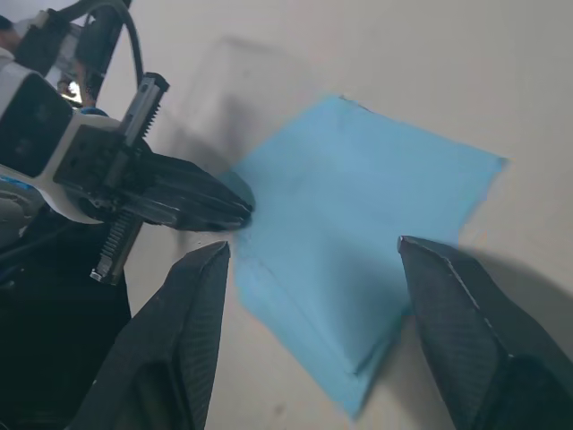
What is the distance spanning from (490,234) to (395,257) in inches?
1.03

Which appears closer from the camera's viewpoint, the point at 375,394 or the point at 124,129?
the point at 375,394

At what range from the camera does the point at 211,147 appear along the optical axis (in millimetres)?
229

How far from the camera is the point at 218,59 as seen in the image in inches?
10.11

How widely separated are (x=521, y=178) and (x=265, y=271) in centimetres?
9.6

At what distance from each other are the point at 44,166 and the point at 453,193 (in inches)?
7.51

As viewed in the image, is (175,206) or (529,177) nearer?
(529,177)

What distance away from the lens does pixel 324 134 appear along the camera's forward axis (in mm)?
149

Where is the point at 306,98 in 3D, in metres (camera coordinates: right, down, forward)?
(0.009, -0.055, 0.168)

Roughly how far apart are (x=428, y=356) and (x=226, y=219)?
0.112 metres

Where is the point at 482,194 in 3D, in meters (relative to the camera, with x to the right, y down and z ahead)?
(0.054, -0.005, 0.097)

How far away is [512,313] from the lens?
0.209 ft

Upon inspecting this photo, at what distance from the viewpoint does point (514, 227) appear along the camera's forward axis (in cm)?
8.9

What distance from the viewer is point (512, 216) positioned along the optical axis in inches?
3.55

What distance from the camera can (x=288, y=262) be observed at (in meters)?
0.138

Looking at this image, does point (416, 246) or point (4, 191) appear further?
point (4, 191)

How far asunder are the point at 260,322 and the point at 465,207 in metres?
0.085

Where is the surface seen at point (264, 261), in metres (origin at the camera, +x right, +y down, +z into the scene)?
(-0.010, 0.021, 0.150)

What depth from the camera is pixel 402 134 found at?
12.0 centimetres

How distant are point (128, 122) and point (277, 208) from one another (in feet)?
0.357

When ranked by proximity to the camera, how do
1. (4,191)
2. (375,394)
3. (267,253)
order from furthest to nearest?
1. (4,191)
2. (267,253)
3. (375,394)

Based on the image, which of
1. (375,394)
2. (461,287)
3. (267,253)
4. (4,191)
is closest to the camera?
(461,287)

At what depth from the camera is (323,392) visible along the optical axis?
0.354 feet
